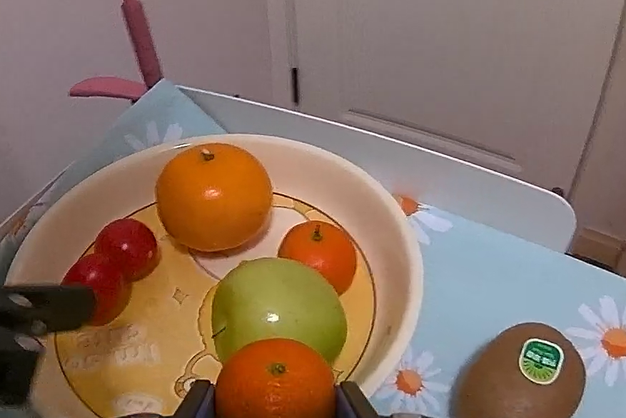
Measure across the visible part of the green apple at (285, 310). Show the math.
Real size ~ 5.2 cm
Endpoints: (212, 309), (343, 311)
Apparent size = sqrt((343 - 212)**2 + (311 - 309)**2) = 131 px
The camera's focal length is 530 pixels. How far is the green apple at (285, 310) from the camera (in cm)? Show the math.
Depth = focal length * real size / apparent size = 530 * 5.2 / 131 = 21.0 cm
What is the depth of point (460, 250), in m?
0.28
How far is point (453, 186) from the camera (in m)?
0.28
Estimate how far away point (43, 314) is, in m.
0.17
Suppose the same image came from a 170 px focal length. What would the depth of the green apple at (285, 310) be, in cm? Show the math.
Depth = focal length * real size / apparent size = 170 * 5.2 / 131 = 6.7 cm
